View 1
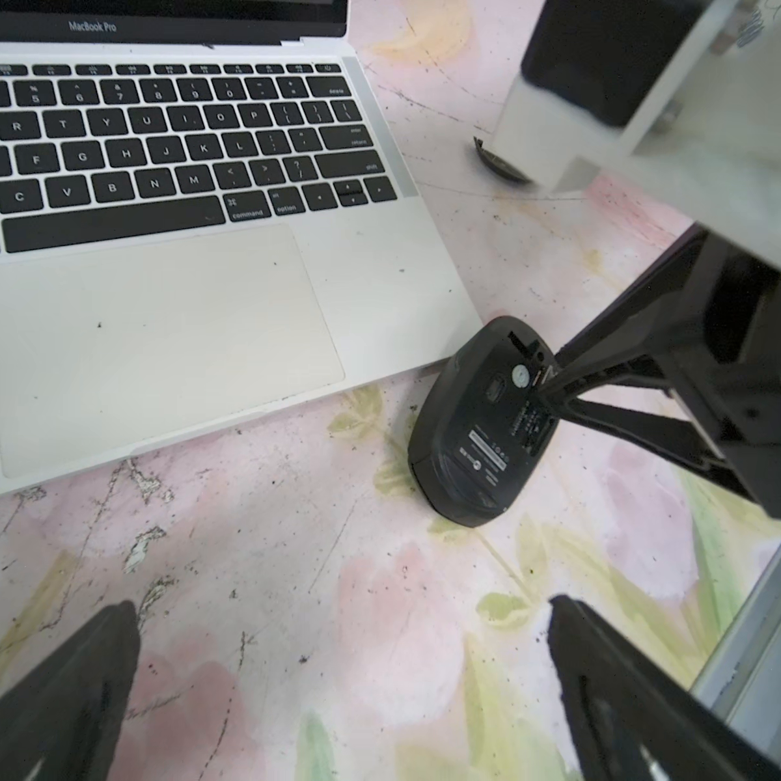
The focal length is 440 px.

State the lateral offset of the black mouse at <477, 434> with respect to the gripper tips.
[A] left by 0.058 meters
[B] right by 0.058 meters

B

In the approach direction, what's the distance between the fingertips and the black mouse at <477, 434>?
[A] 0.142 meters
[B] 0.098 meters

B

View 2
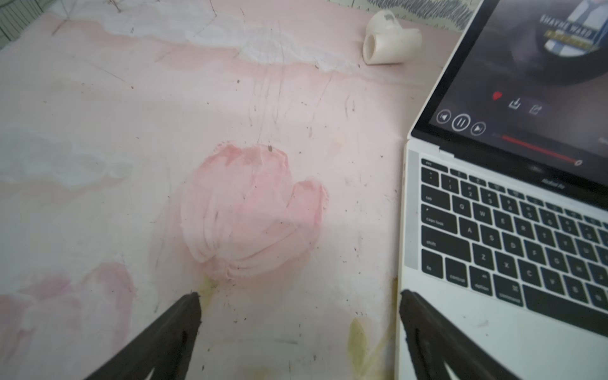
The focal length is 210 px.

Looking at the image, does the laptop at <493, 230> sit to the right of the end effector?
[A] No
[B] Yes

B

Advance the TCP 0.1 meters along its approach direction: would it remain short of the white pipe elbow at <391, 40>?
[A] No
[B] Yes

B

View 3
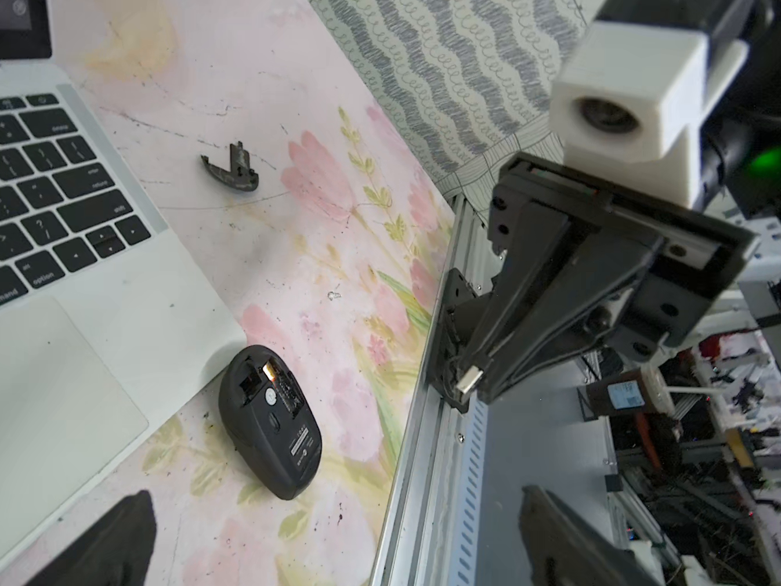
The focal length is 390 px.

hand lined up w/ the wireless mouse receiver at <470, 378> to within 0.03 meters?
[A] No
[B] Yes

A

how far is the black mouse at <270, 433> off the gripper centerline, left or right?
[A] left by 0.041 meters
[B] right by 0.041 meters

A

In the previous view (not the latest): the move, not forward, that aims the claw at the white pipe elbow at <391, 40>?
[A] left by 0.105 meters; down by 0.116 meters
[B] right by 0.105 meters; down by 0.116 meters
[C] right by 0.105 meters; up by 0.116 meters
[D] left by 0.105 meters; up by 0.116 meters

C

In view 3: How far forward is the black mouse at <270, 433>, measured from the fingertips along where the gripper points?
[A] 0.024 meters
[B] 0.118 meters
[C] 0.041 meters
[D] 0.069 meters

B

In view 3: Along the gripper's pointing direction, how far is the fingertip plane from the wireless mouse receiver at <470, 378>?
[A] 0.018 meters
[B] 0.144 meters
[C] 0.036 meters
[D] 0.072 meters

D

